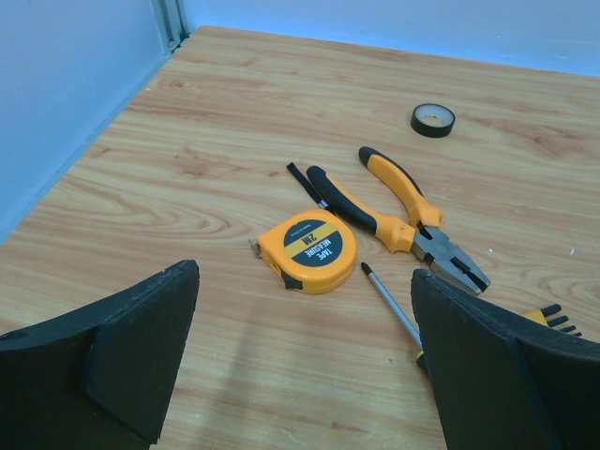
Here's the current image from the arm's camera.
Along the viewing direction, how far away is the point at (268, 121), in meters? 0.372 meters.
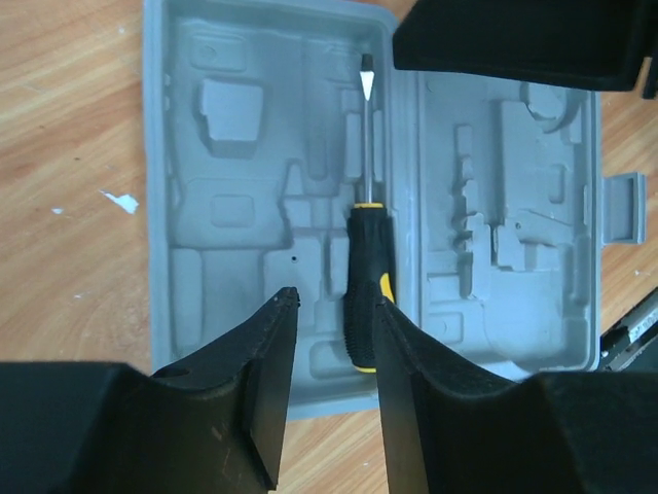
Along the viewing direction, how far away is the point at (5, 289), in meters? 0.176 meters.
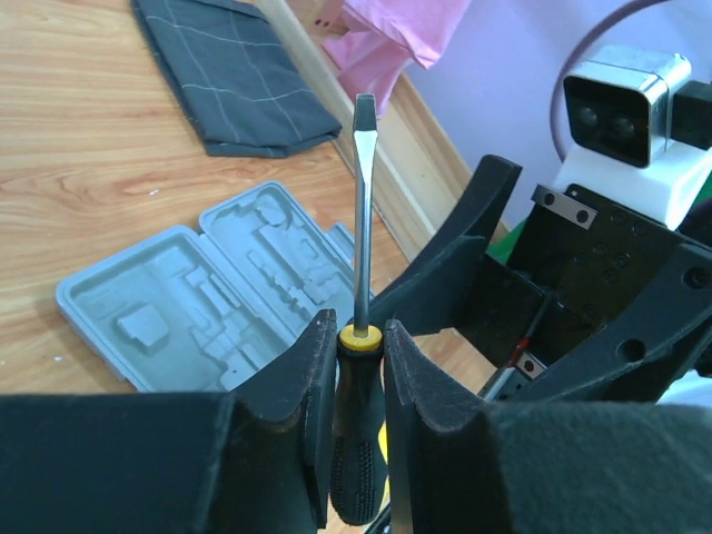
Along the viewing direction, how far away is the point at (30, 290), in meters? 0.294 meters.
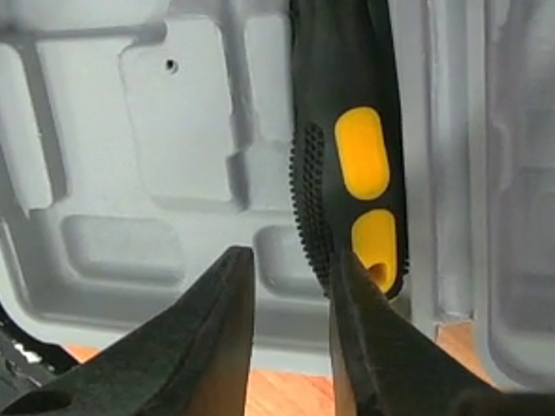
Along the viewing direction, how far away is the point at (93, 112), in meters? 0.184 meters.
